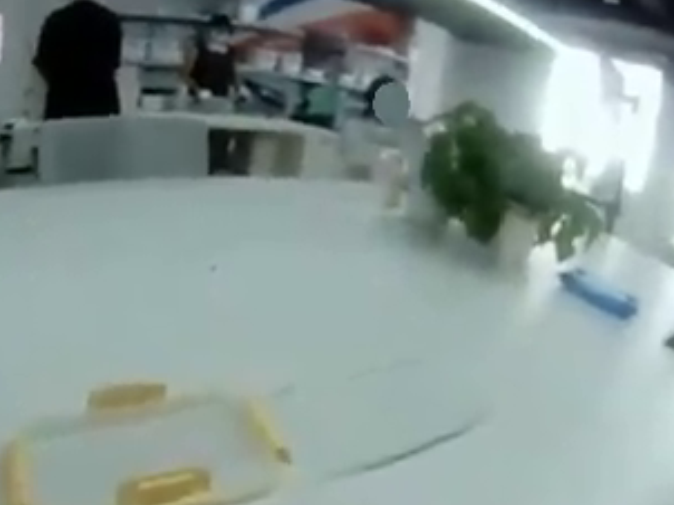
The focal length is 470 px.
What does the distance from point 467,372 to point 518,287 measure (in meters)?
0.381

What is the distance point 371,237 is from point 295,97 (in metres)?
4.597

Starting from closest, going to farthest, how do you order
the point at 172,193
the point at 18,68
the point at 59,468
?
the point at 59,468 → the point at 172,193 → the point at 18,68

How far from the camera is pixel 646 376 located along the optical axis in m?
0.593

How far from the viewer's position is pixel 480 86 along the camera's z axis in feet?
18.599

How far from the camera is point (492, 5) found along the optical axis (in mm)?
4574

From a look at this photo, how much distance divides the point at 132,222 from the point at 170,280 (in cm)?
26.7

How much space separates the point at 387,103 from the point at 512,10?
350.5 centimetres

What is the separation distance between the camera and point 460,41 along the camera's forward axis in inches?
225.23

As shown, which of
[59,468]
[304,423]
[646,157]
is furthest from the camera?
[646,157]

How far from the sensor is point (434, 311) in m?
0.627

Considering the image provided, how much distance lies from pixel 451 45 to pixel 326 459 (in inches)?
252.63

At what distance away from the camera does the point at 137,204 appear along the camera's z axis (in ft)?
2.916

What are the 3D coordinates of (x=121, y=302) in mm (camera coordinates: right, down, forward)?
(-240, 50, 490)

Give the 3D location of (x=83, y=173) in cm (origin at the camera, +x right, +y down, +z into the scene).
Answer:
(-59.6, -21.7, 102.3)

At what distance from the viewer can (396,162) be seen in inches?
44.51

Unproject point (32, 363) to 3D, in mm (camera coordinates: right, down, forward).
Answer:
(-274, 90, 356)

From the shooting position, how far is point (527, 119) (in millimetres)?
5327

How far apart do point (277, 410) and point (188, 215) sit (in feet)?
1.853

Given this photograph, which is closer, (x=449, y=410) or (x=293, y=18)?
(x=449, y=410)

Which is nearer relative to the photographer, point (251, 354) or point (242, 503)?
point (242, 503)

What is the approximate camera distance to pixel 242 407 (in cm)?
36.4

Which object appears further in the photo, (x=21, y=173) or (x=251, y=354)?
(x=21, y=173)
